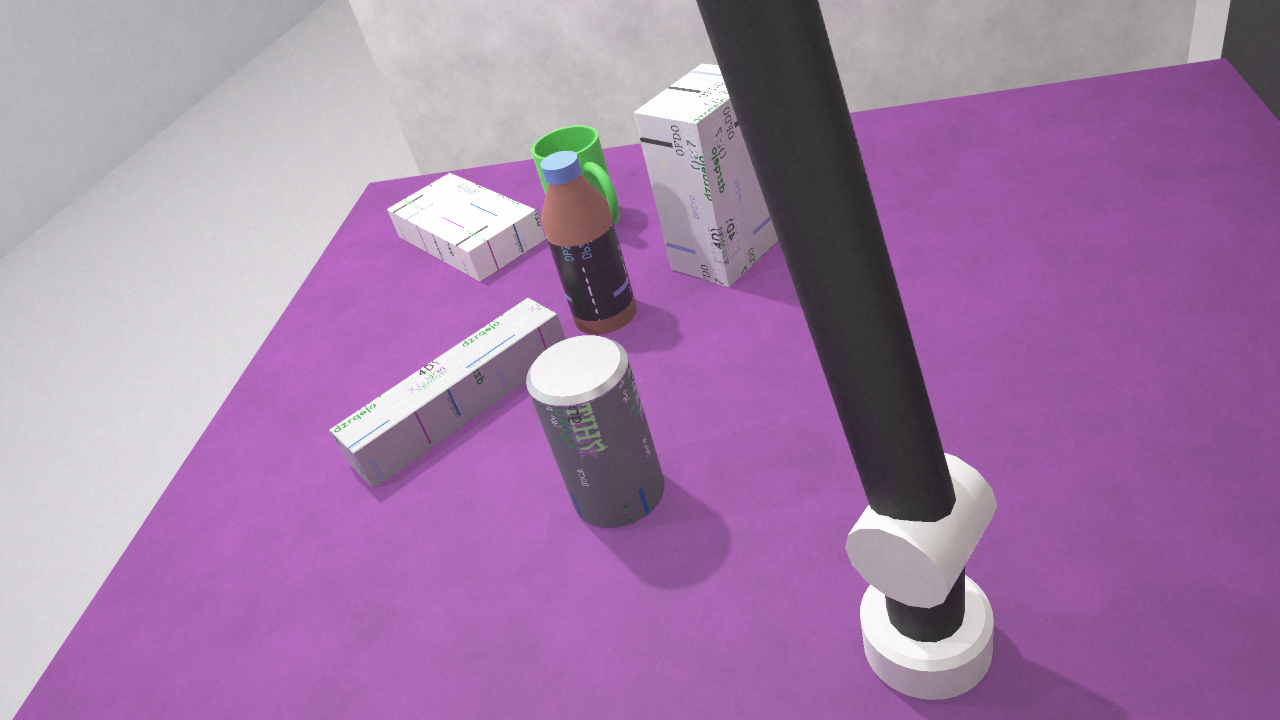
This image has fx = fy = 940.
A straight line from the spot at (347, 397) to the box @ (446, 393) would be fourteen centimetres long.
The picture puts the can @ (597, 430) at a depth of fifty-eight centimetres.
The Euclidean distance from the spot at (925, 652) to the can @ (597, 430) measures twenty-two centimetres.
